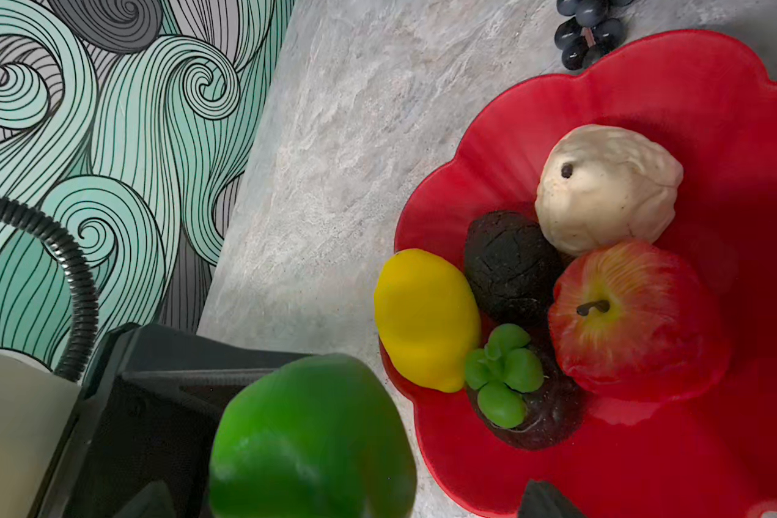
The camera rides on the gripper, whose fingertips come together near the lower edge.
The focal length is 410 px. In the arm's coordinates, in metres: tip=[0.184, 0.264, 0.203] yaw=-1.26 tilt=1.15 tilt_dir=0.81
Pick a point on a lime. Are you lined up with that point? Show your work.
Lime: pixel (313, 474)
Spot straight below the gripper: (341, 505)
Offset right in the image: about 0.011 m (measured in the arm's xy plane; from this camera angle, the point appears left of the landing spot)
Offset up in the image: about 0.006 m
Image right, in the arm's axes = (cos(yaw), sin(yaw)) = (cos(-1.26), sin(-1.26)) = (0.306, -0.952)
Image up, in the arm's axes = (-sin(yaw), cos(yaw)) = (0.952, 0.306)
Move = offset right * image right + offset up * image up = 0.011 * (0.306, -0.952) + 0.006 * (0.952, 0.306) = (0.009, -0.009) m
Goal = tip + move = (0.184, 0.264) + (0.009, -0.009) = (0.193, 0.255) m
Length of the move = sqrt(0.009^2 + (-0.009)^2) = 0.013 m
Lined up (within 0.02 m)? 0.013 < 0.02, so yes
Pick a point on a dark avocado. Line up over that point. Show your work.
Dark avocado: pixel (510, 267)
Spot straight below the gripper: (341, 505)
Offset right in the image: about -0.009 m (measured in the arm's xy plane; from this camera angle, the point appears right of the landing spot)
Offset up in the image: about 0.112 m
Image right, in the arm's axes = (cos(yaw), sin(yaw)) = (cos(-1.26), sin(-1.26)) = (0.306, -0.952)
Image up, in the arm's axes = (-sin(yaw), cos(yaw)) = (0.952, 0.306)
Move = offset right * image right + offset up * image up = -0.009 * (0.306, -0.952) + 0.112 * (0.952, 0.306) = (0.104, 0.043) m
Goal = tip + move = (0.184, 0.264) + (0.104, 0.043) = (0.288, 0.307) m
Length of the move = sqrt(0.104^2 + 0.043^2) = 0.113 m
Lined up to begin with (within 0.02 m)? 0.113 >= 0.02, so no
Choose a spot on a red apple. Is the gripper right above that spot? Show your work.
Red apple: pixel (637, 315)
Spot straight below the gripper: (341, 505)
Offset right in the image: about 0.045 m
Offset up in the image: about 0.065 m
Image right, in the arm's axes = (cos(yaw), sin(yaw)) = (cos(-1.26), sin(-1.26)) = (0.306, -0.952)
Image up, in the arm's axes = (-sin(yaw), cos(yaw)) = (0.952, 0.306)
Move = offset right * image right + offset up * image up = 0.045 * (0.306, -0.952) + 0.065 * (0.952, 0.306) = (0.076, -0.023) m
Goal = tip + move = (0.184, 0.264) + (0.076, -0.023) = (0.260, 0.241) m
Length of the move = sqrt(0.076^2 + (-0.023)^2) = 0.079 m
Lined up (within 0.02 m)? 0.079 >= 0.02, so no
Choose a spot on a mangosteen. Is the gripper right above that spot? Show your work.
Mangosteen: pixel (533, 400)
Spot straight below the gripper: (341, 505)
Offset right in the image: about -0.011 m (measured in the arm's xy plane; from this camera angle, the point appears right of the landing spot)
Offset up in the image: about 0.042 m
Image right, in the arm's axes = (cos(yaw), sin(yaw)) = (cos(-1.26), sin(-1.26)) = (0.306, -0.952)
Image up, in the arm's axes = (-sin(yaw), cos(yaw)) = (0.952, 0.306)
Move = offset right * image right + offset up * image up = -0.011 * (0.306, -0.952) + 0.042 * (0.952, 0.306) = (0.037, 0.023) m
Goal = tip + move = (0.184, 0.264) + (0.037, 0.023) = (0.221, 0.287) m
Length of the move = sqrt(0.037^2 + 0.023^2) = 0.044 m
Lined up (within 0.02 m)? 0.044 >= 0.02, so no
